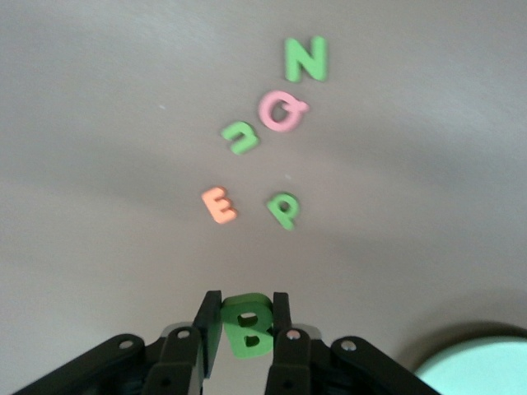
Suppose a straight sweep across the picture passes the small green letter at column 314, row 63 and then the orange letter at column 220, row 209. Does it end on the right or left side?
left
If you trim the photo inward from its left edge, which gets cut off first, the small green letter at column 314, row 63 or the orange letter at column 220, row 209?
the orange letter
